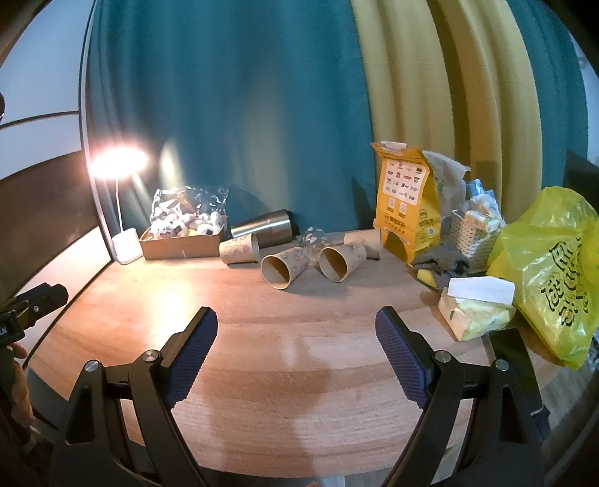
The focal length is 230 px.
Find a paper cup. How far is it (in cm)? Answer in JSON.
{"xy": [290, 266], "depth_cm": 42.0}
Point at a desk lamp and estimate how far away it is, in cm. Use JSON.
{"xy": [119, 163], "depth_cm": 45.2}
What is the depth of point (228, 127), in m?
0.532
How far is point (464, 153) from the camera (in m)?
0.524
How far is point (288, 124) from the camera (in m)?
0.537
